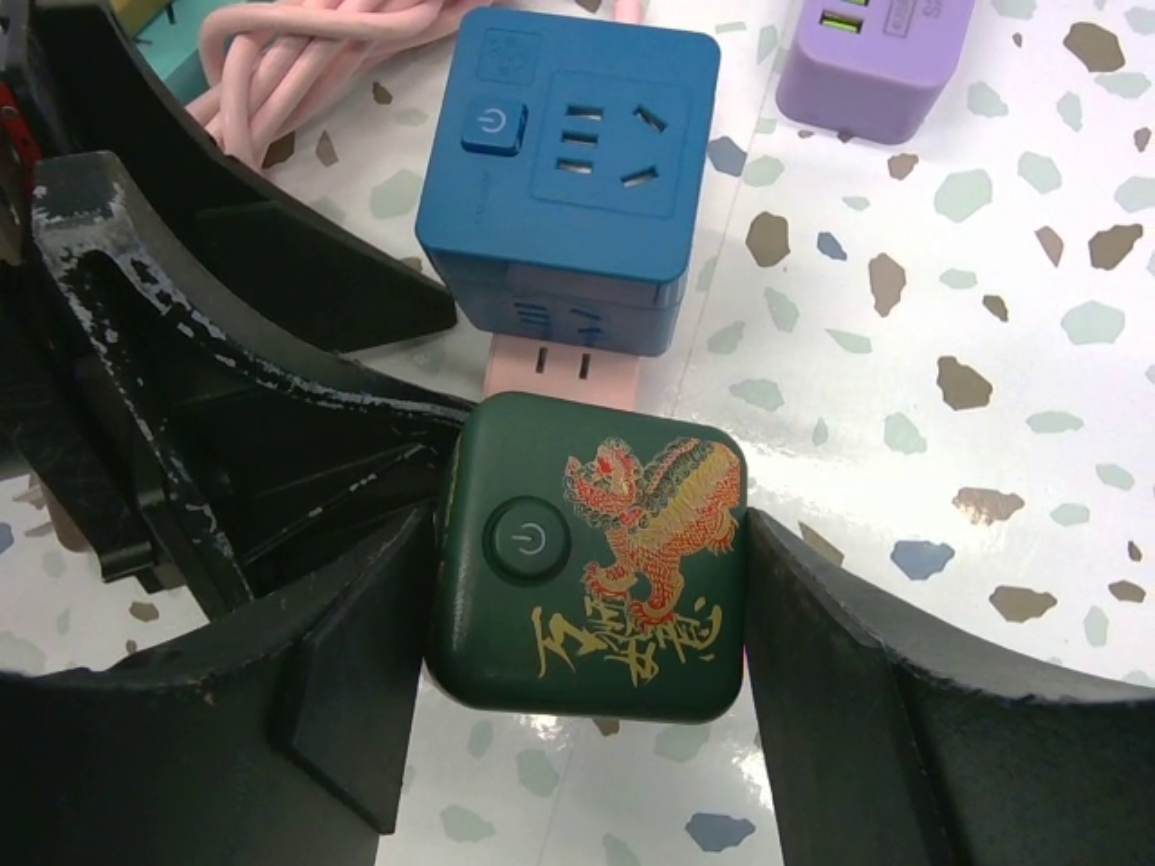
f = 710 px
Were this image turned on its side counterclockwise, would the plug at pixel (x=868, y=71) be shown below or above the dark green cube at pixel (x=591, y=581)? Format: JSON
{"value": "above"}
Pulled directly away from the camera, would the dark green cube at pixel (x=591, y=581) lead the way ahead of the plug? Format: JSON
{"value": "no"}
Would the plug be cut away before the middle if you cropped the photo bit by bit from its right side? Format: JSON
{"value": "yes"}
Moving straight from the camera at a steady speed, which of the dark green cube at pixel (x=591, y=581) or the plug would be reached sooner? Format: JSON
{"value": "the dark green cube"}
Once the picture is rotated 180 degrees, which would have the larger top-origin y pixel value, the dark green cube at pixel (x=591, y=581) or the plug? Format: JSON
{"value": "the plug"}
